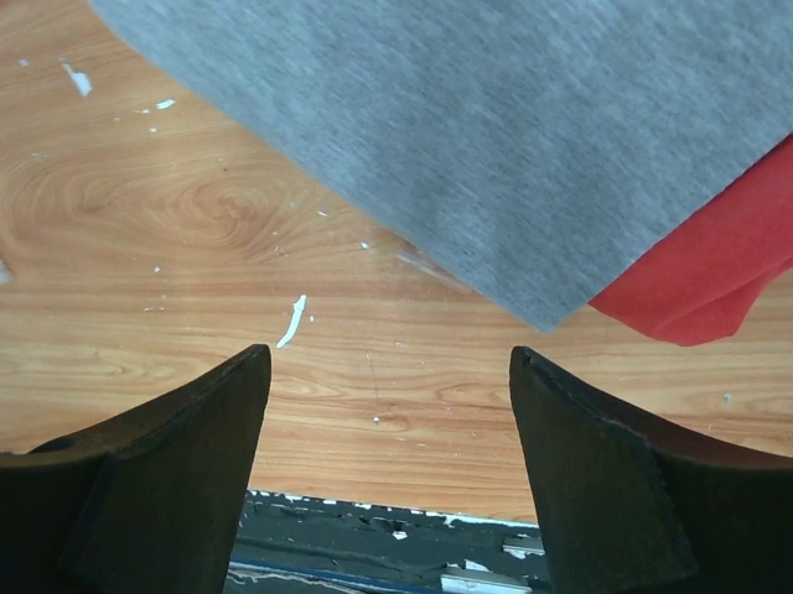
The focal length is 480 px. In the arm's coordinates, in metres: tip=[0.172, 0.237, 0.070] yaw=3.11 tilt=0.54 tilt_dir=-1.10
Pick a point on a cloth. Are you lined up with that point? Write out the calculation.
Cloth: at (689, 293)
Spot straight below the gripper: (415, 288)
Error right in the picture ~ 0.090 m
Error up in the picture ~ 0.020 m
Picture right, in the arm's axes = (cos(yaw), sin(yaw)) = (cos(3.11), sin(3.11)) = (-1.000, 0.032)
Picture up, in the arm's axes = (-sin(yaw), cos(yaw)) = (-0.032, -1.000)
Move = error right * picture right + error up * picture up = 0.090 * (-1.000, 0.032) + 0.020 * (-0.032, -1.000) = (-0.091, -0.017) m
Target = tip + move = (0.172, 0.237) + (-0.091, -0.017) = (0.081, 0.220) m
Distance to move = sqrt((-0.091)**2 + (-0.017)**2) = 0.093 m
Lined up (within 0.02 m)? 0.093 >= 0.02, so no
